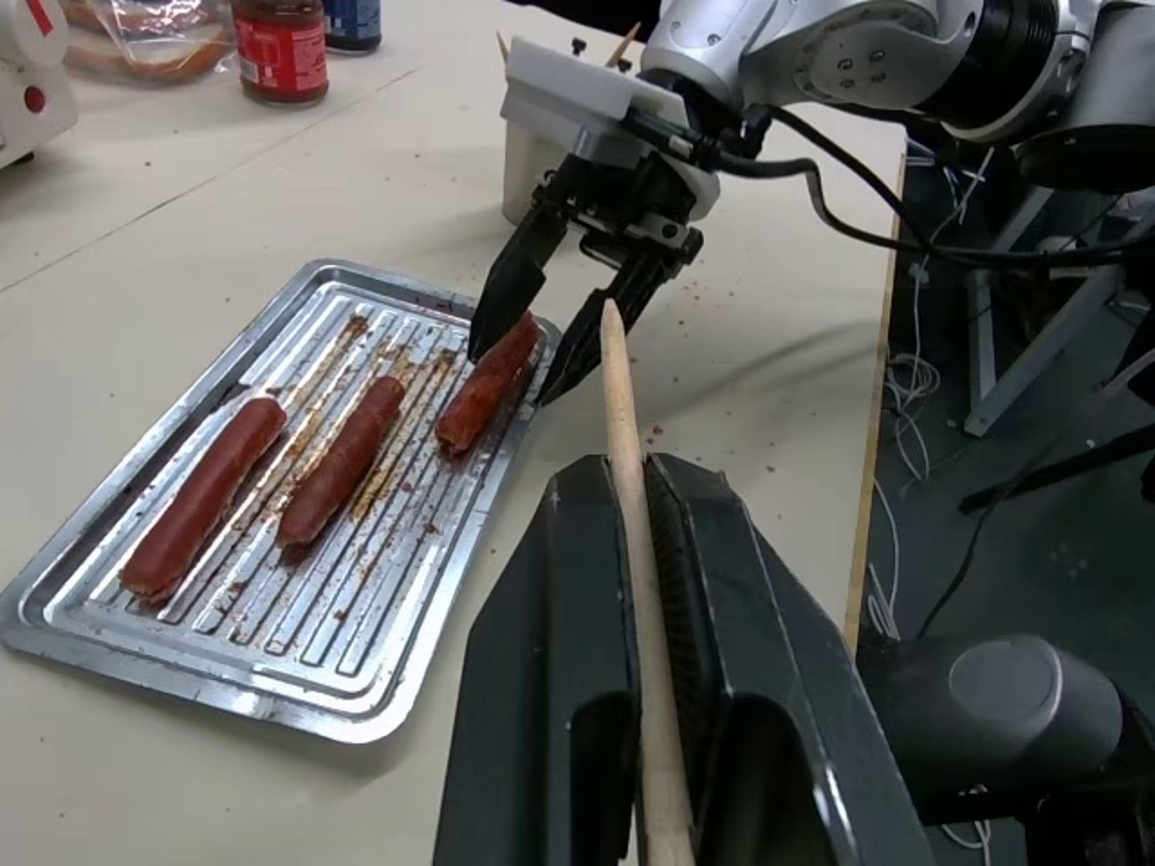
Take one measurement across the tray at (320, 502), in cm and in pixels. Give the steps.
True span ≈ 14.1 cm
Edges: (149, 431), (467, 563)
Span in the image = √((467 − 149)² + (563 − 431)²) = 344 px
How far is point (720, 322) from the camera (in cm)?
41.8
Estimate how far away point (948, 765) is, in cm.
39.6
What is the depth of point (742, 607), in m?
0.065
